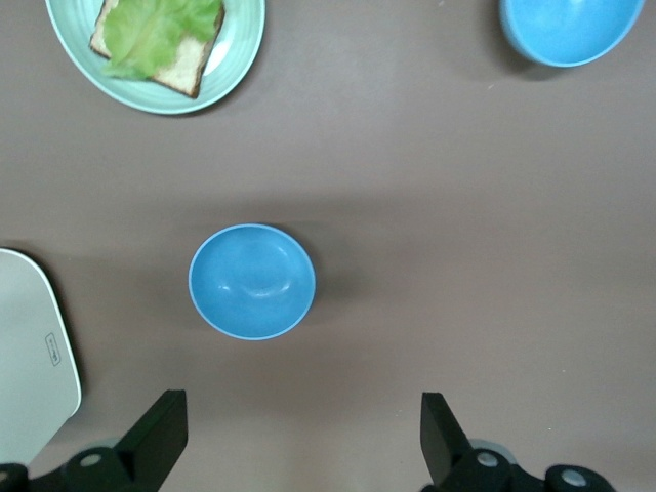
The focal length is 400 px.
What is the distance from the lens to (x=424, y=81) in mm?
430

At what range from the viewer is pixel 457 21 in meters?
0.415

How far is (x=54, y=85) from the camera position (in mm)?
407

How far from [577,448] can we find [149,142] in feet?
2.384

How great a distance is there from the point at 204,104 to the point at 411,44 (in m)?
0.225

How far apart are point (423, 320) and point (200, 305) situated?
277 millimetres

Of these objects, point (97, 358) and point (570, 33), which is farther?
point (97, 358)

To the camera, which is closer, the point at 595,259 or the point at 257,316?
the point at 257,316

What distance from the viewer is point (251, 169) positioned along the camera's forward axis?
0.445m

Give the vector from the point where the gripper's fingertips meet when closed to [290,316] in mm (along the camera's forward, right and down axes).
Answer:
(286, -36, 12)

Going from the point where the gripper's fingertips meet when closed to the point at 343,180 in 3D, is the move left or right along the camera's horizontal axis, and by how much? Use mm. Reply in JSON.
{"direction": "right", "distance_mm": 25}

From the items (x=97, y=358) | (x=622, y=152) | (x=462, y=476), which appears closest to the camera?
(x=462, y=476)

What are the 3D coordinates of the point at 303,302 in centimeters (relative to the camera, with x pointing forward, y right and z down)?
(44.5, -3.1, 5.9)

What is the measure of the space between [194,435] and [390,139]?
46.7cm

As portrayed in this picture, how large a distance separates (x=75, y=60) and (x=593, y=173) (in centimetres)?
57.6

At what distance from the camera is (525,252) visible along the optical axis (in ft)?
1.631

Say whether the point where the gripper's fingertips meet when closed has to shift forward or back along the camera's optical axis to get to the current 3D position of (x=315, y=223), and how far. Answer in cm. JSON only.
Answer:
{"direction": "forward", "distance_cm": 30.4}

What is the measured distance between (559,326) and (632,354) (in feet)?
0.413

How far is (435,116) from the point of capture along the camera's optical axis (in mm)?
442

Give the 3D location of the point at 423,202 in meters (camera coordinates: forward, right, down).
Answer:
(0.470, 0.109, -0.057)

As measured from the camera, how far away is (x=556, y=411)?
1.882 feet

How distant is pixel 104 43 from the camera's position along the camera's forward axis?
0.371 meters

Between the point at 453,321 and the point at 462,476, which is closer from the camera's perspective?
the point at 462,476

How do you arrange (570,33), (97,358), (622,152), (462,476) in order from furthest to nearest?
1. (97,358)
2. (622,152)
3. (570,33)
4. (462,476)

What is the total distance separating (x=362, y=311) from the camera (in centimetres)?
50.5

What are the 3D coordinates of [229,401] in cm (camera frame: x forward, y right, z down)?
(53.1, -13.7, 20.3)

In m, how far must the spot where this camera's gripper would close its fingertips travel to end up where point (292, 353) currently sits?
0.362
